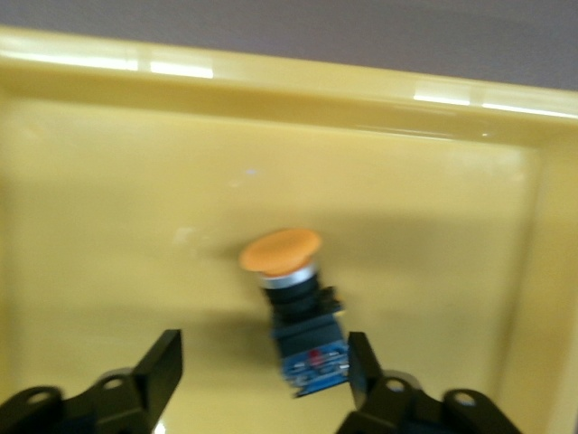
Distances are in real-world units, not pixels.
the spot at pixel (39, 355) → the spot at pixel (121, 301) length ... 55 mm
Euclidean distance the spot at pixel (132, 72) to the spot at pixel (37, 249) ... 105 mm
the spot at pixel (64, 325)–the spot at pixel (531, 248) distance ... 263 mm
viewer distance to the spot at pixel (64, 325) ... 186 mm
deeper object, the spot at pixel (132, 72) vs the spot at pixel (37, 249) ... The spot at pixel (37, 249)
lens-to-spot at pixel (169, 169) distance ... 176 mm
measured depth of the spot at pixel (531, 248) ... 199 mm
